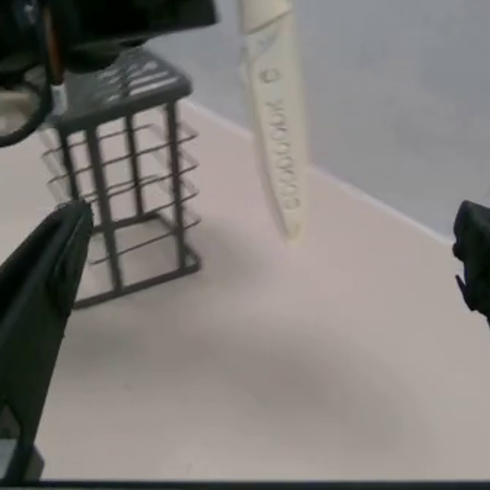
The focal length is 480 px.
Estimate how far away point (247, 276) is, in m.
0.548
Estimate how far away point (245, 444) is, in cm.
38.5
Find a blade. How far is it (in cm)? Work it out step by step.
Position in the image: (276, 126)
Edge pixels: (250, 104), (302, 100)
Apparent span = sqrt((302 - 250)^2 + (104 - 100)^2) = 52 px
Physical span: about 2.4 cm
Distance = focal length * physical span / apparent span = 480 * 2.4 / 52 = 22.2 cm
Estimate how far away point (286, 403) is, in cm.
41.8
